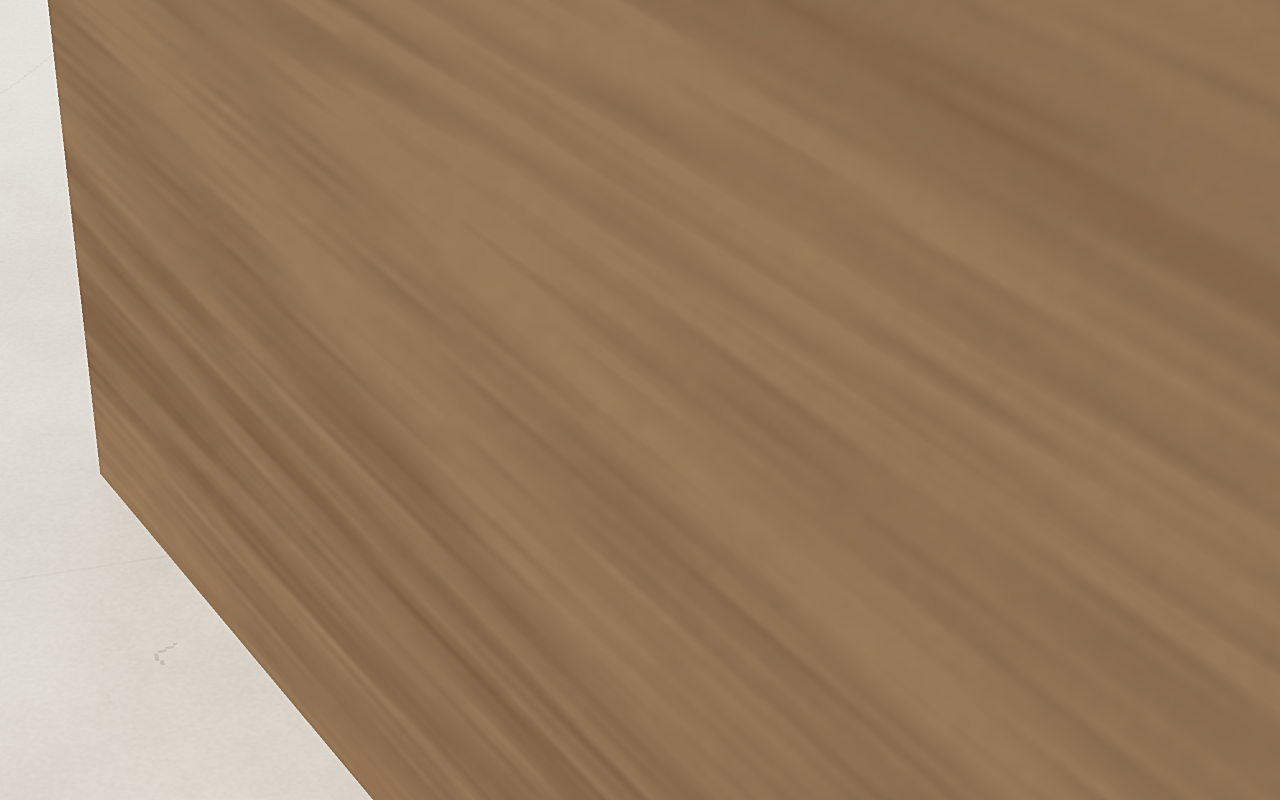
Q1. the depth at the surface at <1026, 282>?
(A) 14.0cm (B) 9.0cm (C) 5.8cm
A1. (A) 14.0cm

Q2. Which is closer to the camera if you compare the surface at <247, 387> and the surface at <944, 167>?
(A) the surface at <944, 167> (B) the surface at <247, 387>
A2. (A) the surface at <944, 167>

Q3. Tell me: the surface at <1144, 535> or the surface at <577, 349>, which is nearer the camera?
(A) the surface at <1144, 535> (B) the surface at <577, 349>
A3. (A) the surface at <1144, 535>

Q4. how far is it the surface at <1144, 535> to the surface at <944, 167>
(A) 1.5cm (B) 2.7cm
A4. (B) 2.7cm

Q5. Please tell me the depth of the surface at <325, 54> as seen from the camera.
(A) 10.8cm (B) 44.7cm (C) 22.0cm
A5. (C) 22.0cm

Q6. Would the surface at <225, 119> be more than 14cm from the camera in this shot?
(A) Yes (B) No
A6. (A) Yes

